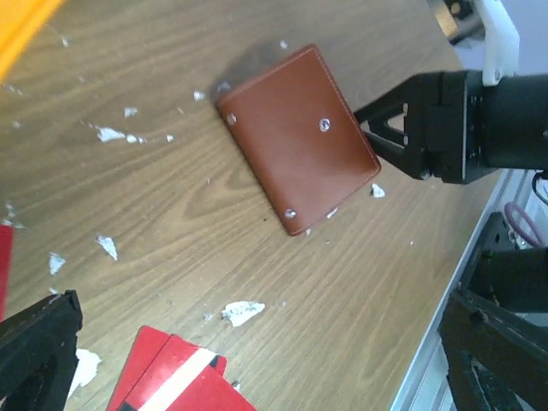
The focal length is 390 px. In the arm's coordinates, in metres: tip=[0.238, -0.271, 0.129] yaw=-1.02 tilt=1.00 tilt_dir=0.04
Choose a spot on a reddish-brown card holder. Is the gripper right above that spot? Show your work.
Reddish-brown card holder: pixel (309, 154)
Where the gripper would land: (107, 324)
Offset right in the image: about 0.110 m
Offset up in the image: about 0.107 m
Image right, in the arm's axes = (cos(yaw), sin(yaw)) = (cos(-1.02), sin(-1.02)) = (0.523, -0.852)
Image up, in the arm's axes = (-sin(yaw), cos(yaw)) = (0.852, 0.523)
Move = offset right * image right + offset up * image up = 0.110 * (0.523, -0.852) + 0.107 * (0.852, 0.523) = (0.149, -0.038) m
Target = tip + move = (0.238, -0.271) + (0.149, -0.038) = (0.387, -0.309) m
Length of the move = sqrt(0.149^2 + (-0.038)^2) = 0.154 m
Lined up (within 0.02 m)? 0.154 >= 0.02, so no
